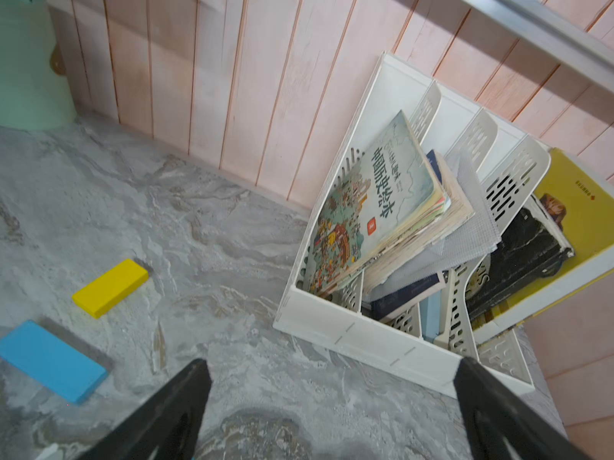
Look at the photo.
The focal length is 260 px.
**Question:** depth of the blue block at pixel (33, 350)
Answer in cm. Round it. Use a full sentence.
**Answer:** In this image, the depth of the blue block at pixel (33, 350) is roughly 23 centimetres.

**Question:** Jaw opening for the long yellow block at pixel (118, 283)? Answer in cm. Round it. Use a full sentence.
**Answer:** The long yellow block at pixel (118, 283) is roughly 4 centimetres across.

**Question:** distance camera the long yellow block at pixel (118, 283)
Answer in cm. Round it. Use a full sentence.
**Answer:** In camera coordinates, the long yellow block at pixel (118, 283) has a depth of 29 centimetres.

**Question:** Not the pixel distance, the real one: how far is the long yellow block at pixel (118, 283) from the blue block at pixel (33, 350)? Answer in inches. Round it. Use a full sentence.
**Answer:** The distance from the long yellow block at pixel (118, 283) to the blue block at pixel (33, 350) is 3 inches.

